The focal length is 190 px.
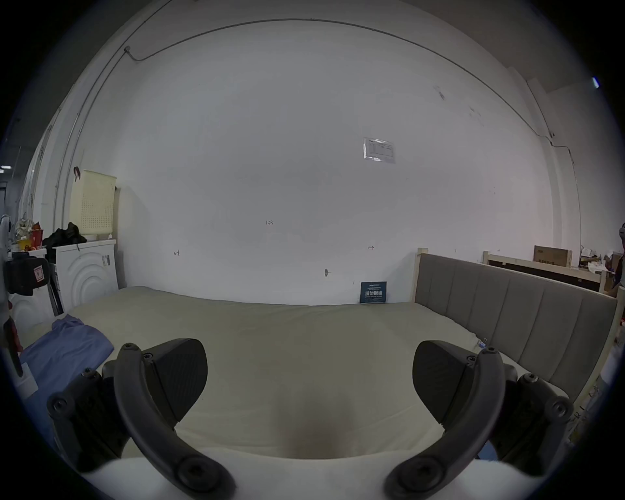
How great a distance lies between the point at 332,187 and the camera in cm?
104.1

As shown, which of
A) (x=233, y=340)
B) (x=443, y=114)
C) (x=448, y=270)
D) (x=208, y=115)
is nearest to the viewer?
(x=233, y=340)

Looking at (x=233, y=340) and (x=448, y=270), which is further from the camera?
(x=448, y=270)

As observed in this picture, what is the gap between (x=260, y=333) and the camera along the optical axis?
67.5cm

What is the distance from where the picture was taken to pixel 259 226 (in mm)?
1028

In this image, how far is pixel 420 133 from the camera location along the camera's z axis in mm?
1044

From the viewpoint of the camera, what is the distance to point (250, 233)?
1.03 meters

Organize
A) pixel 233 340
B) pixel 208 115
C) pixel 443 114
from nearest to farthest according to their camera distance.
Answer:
1. pixel 233 340
2. pixel 208 115
3. pixel 443 114

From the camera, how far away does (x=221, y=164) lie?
3.178 ft

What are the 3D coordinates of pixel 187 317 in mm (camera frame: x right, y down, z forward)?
(-587, 318, 707)

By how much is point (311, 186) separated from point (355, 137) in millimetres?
454

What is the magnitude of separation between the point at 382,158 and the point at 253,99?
37.90 inches

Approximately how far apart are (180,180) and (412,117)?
171.8 cm

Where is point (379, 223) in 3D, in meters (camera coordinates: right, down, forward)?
(0.413, -0.166, 1.083)

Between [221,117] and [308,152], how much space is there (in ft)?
2.16

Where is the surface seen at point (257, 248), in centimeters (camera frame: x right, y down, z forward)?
(-31.9, -0.9, 103.8)

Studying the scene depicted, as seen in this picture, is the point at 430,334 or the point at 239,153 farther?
the point at 239,153

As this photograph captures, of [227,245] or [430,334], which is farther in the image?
[227,245]

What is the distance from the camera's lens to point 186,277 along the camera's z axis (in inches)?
39.98

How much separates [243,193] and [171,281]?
0.78m

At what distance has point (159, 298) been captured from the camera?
2.833ft

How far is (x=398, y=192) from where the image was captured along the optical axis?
1.07 metres

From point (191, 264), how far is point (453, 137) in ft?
7.25
